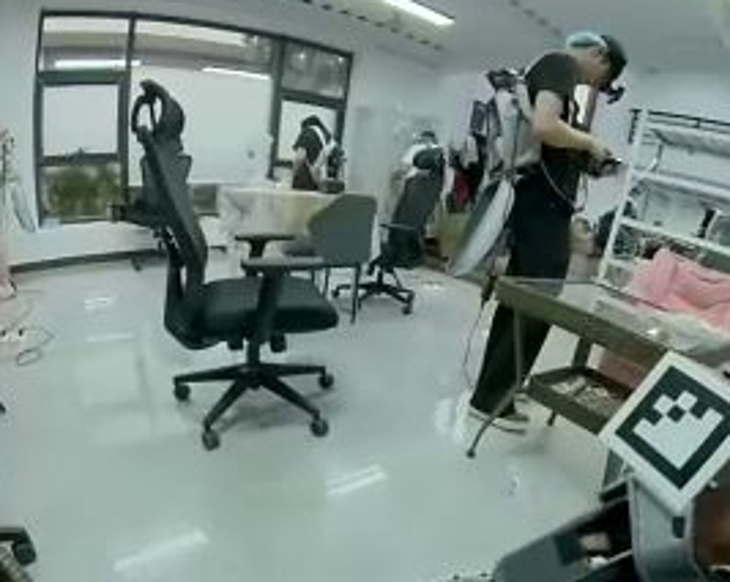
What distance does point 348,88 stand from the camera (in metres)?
5.014

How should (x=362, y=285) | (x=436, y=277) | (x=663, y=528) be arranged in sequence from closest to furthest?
(x=663, y=528) → (x=362, y=285) → (x=436, y=277)

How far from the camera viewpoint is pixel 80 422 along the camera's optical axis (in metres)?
1.367

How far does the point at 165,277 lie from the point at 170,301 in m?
2.352

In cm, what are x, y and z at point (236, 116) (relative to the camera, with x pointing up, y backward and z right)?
(193.6, -453.4, -138.6)

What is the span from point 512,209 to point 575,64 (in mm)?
612

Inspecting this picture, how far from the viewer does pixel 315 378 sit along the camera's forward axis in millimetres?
1847

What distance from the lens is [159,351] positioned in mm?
2021

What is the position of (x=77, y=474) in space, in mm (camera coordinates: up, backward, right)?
(-520, -1096, -932)

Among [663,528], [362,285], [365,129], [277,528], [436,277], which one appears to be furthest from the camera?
[365,129]

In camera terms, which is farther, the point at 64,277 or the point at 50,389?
the point at 64,277

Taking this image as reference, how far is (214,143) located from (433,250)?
2691 millimetres

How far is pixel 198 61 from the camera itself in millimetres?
4215

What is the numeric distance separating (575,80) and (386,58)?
4.254m

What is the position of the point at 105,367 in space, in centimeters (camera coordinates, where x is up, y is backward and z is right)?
(-30.3, -180.6, -124.0)

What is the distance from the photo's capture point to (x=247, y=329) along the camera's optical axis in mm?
1293

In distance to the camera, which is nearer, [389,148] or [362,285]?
[362,285]

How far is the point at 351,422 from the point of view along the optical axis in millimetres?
1522

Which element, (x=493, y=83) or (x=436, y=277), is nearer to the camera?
(x=493, y=83)

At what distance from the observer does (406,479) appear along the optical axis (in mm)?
1212

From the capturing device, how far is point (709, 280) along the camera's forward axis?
1.732 metres

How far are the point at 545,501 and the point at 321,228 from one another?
1.722m

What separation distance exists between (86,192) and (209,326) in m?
3.772
